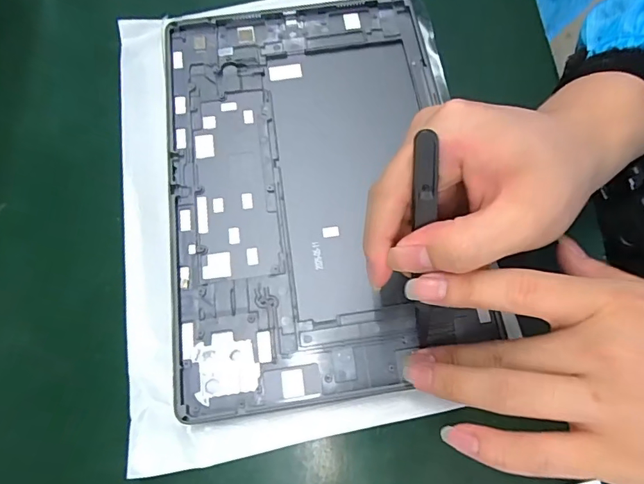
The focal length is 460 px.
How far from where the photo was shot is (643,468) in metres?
0.156

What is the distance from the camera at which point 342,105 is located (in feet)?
0.969

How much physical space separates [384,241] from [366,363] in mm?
73

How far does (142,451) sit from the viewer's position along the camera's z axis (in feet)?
0.705

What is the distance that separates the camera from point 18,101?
321 millimetres

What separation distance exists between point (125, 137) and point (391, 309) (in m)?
0.196

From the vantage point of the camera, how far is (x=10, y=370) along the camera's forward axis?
0.245 metres

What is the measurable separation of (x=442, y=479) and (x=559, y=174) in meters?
0.146

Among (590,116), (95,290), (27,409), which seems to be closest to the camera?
(590,116)

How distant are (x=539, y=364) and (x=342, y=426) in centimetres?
9.6

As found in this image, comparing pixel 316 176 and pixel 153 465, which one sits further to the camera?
pixel 316 176

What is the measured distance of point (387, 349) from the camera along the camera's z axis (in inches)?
9.14

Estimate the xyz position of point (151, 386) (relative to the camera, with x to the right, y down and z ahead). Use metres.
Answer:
(-0.085, 0.072, 0.230)

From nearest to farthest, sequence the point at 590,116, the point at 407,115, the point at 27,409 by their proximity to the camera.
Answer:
the point at 590,116
the point at 27,409
the point at 407,115

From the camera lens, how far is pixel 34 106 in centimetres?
31.9

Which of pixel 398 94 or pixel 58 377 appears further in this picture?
pixel 398 94

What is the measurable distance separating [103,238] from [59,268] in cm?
2.9

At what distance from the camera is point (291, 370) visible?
0.230 m

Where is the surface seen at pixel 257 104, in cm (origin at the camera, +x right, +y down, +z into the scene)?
(-4.0, -8.7, 29.2)

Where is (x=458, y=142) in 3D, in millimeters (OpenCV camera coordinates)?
(54, -39, 178)

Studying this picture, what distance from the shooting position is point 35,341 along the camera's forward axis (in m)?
0.251

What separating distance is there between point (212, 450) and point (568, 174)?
0.203 meters
